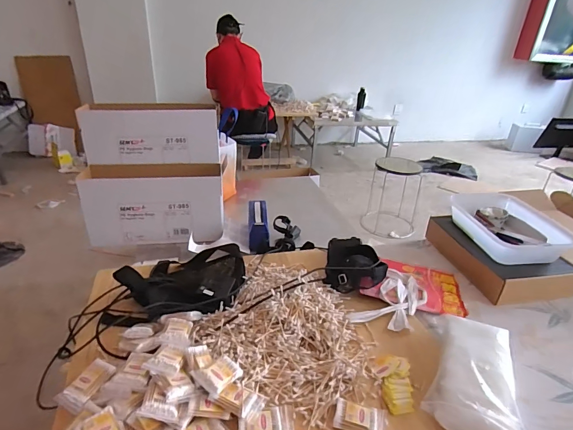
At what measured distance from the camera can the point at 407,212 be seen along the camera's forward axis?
2.31 m

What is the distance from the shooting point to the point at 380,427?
0.64 metres

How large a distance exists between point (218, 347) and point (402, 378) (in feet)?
1.23

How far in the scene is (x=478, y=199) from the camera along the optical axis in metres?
1.23

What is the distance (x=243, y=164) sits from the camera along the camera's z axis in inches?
114.74

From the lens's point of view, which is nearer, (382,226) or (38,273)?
(38,273)

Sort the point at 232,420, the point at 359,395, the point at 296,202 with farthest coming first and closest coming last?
the point at 296,202, the point at 359,395, the point at 232,420

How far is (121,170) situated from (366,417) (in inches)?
41.29

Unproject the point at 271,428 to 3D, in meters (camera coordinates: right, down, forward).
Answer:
(-0.025, 0.367, 0.622)

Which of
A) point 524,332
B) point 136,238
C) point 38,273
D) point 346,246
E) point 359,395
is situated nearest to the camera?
point 359,395

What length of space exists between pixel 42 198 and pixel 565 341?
2.84 m

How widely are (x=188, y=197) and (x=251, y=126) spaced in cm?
119.1

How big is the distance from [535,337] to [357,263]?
1.443ft

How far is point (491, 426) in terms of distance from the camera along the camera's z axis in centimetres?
61.3

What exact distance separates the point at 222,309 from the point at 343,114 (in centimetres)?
232.6

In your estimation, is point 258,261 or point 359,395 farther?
point 258,261

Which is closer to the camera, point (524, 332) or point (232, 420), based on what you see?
point (232, 420)

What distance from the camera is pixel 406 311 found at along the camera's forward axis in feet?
2.95

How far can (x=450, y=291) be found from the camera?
996mm

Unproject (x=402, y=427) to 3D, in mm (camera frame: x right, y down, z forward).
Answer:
(209, 381, 651)

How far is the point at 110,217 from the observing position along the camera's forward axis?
1158 mm

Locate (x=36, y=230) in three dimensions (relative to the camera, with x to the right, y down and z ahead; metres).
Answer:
(-1.581, 0.096, 2.287)

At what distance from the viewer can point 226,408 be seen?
2.071 ft
